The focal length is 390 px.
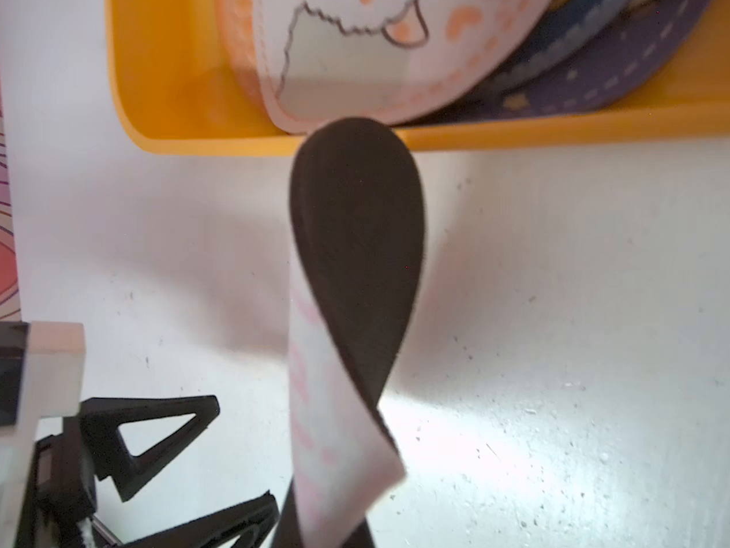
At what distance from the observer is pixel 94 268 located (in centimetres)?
41.0

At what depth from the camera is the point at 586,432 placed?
195 mm

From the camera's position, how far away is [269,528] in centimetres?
20.2

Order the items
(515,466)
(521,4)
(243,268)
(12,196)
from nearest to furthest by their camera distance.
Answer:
(521,4) < (515,466) < (243,268) < (12,196)

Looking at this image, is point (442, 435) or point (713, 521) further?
point (442, 435)

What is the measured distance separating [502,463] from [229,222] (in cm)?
23.8

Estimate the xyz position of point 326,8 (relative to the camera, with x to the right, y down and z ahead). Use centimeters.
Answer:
(-2.2, -13.4, 20.5)

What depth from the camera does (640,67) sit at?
15.6 cm

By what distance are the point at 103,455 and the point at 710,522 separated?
1.036 ft

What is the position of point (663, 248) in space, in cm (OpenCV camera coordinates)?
(12.4, -1.0, 17.3)

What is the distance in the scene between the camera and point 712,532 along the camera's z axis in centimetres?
17.8

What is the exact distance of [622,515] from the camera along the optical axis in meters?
0.192

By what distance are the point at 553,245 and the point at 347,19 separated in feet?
0.484

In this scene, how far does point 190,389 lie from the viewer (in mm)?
346

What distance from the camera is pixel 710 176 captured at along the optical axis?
0.164 metres

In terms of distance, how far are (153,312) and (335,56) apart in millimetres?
284

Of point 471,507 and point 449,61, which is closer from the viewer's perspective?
point 449,61

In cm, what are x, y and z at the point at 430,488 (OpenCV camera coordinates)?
(3.8, 11.9, 23.9)

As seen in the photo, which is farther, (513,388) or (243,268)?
(243,268)

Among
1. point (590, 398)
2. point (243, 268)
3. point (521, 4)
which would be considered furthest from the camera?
point (243, 268)

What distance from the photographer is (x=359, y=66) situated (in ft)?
0.649

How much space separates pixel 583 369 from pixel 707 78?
0.120m
